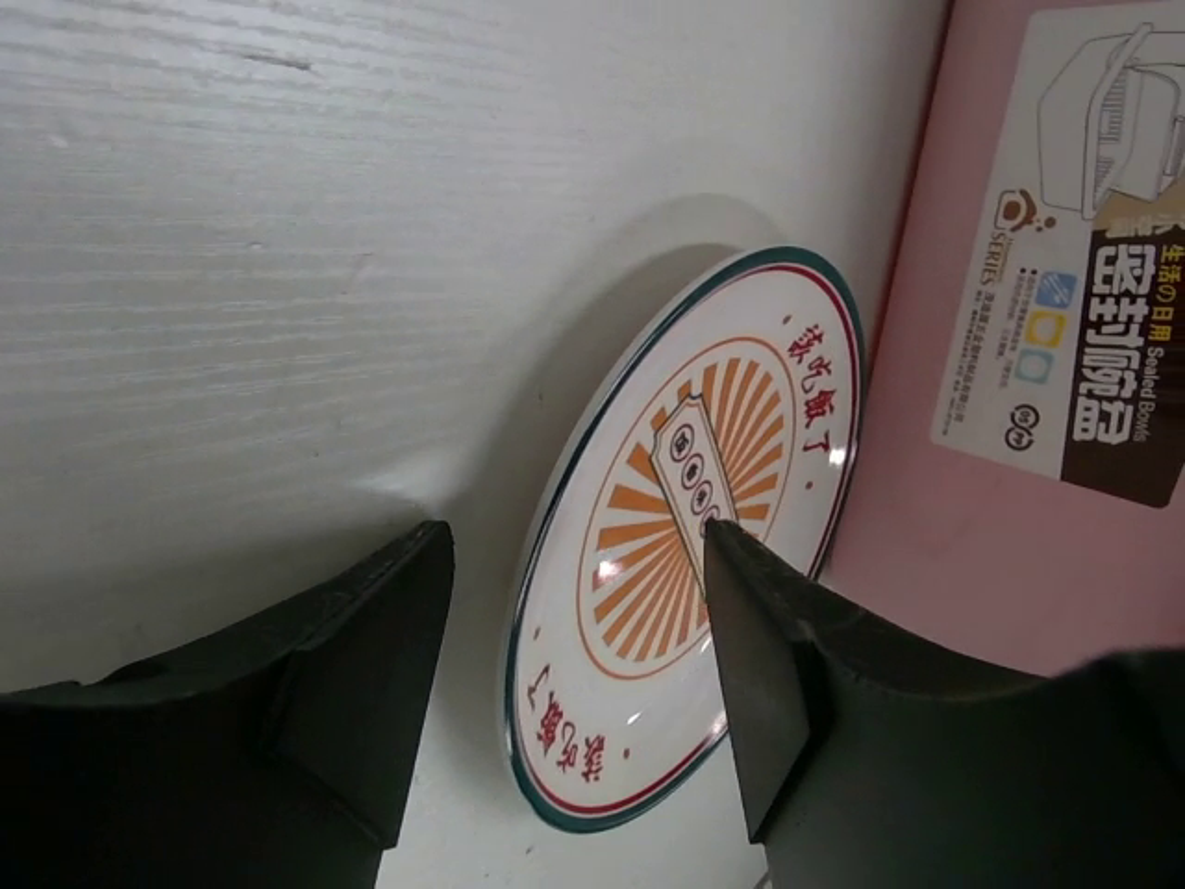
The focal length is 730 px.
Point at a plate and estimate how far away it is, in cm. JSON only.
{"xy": [676, 558], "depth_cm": 22.2}
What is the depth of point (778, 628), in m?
0.088
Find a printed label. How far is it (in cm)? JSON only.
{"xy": [1093, 243], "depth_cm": 23.4}
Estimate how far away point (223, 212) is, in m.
0.100
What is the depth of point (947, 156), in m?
0.262
